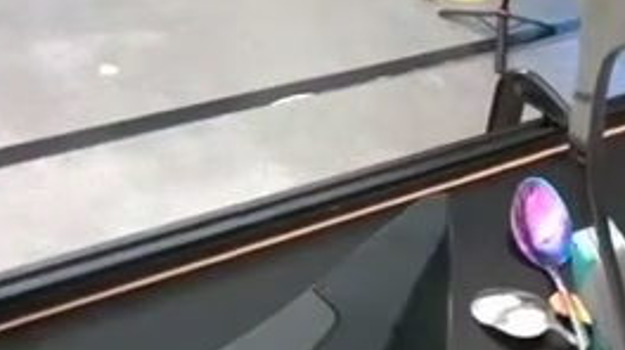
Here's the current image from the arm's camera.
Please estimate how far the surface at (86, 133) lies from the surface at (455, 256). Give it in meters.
1.59
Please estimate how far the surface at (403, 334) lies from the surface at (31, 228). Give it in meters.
1.74
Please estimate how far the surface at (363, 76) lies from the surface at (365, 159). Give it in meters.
0.38
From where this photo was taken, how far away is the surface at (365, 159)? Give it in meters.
1.92
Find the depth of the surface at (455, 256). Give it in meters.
0.51
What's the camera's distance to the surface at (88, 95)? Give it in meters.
2.08
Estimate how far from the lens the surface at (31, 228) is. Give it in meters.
1.72
